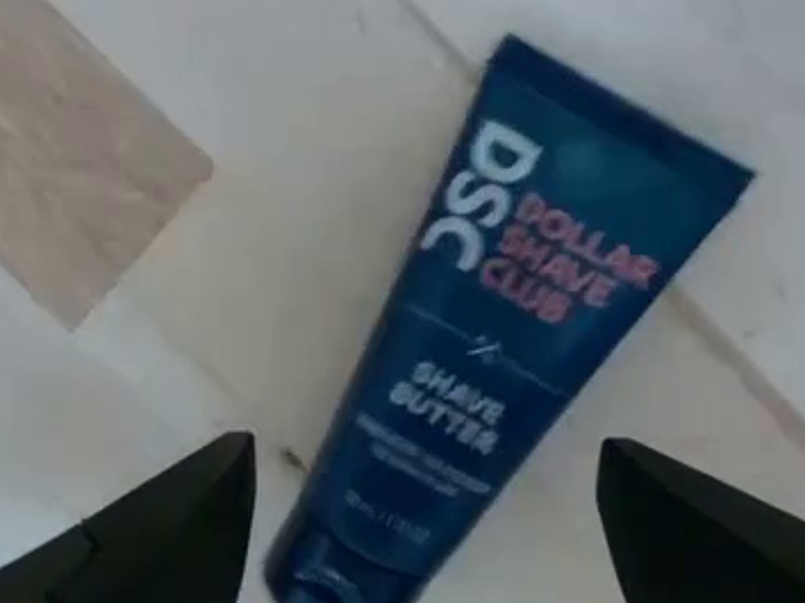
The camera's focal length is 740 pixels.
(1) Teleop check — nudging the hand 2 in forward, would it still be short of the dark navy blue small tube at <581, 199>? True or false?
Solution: False.
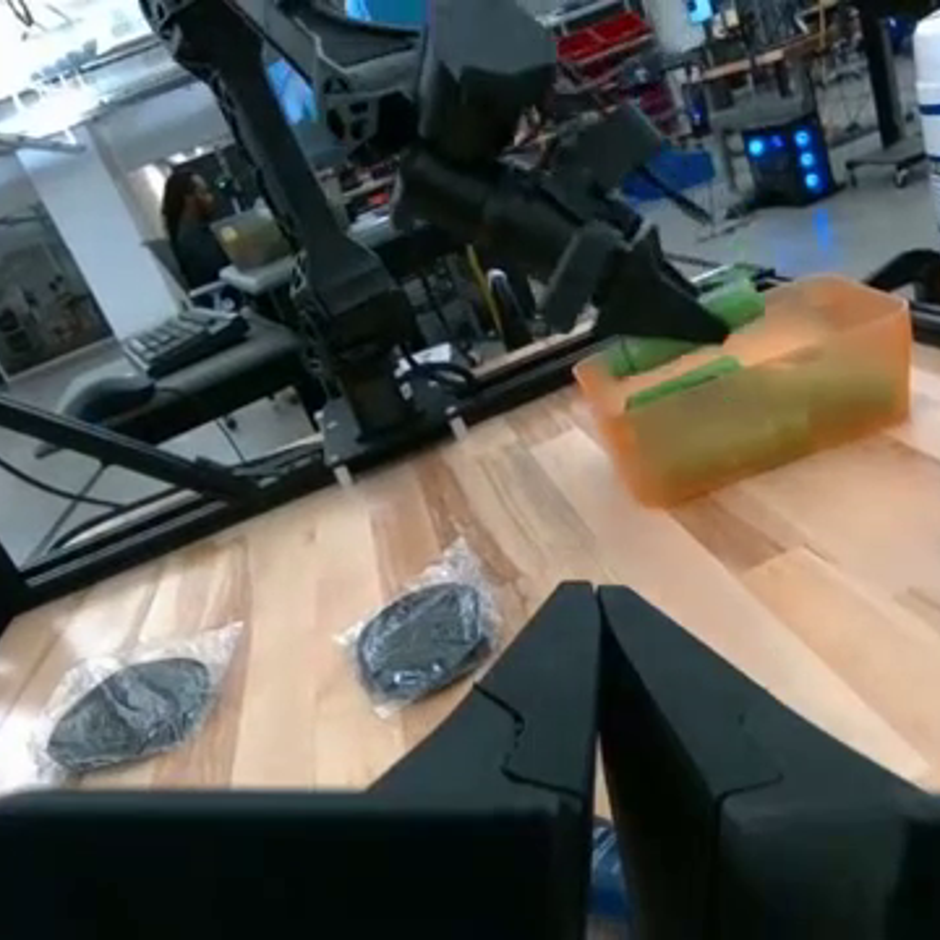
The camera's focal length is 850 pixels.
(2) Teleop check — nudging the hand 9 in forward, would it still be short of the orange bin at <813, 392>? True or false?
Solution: True.
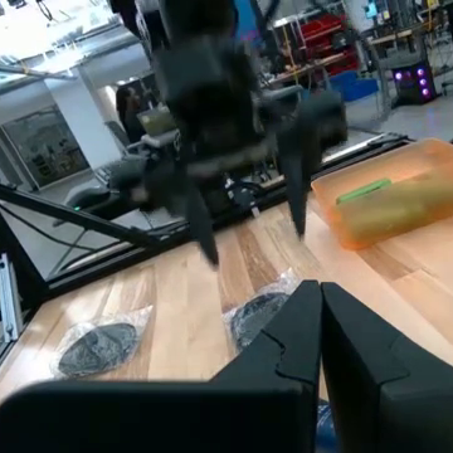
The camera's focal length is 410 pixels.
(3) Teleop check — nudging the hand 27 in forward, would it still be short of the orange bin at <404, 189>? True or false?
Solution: False.
